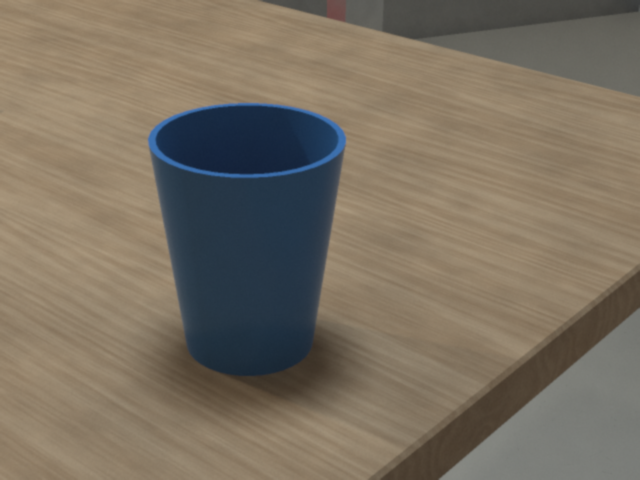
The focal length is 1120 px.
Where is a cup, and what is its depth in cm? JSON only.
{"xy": [248, 228], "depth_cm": 43.6}
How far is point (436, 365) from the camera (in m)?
0.488
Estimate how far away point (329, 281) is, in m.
0.553
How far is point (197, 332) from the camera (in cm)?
47.5
